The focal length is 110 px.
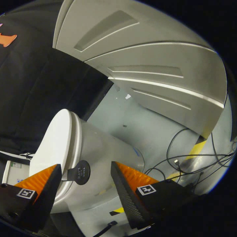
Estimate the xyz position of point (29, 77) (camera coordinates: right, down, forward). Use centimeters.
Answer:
(-63.0, -37.3, 53.0)

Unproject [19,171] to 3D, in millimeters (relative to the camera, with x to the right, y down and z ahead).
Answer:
(-529, 370, 326)

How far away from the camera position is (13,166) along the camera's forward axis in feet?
1.049

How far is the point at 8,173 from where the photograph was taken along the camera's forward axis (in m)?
0.250

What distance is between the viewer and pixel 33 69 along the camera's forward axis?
1.696ft

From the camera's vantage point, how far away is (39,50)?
459 mm

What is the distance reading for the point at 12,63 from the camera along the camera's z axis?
0.367 m

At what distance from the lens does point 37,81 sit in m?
0.588

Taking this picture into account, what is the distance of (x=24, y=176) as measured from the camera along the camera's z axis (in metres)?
0.322

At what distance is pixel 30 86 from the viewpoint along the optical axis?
1.856 feet

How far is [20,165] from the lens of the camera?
36.6 centimetres

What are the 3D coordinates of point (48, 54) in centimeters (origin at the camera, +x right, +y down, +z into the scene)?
(-46.5, -57.6, 52.6)
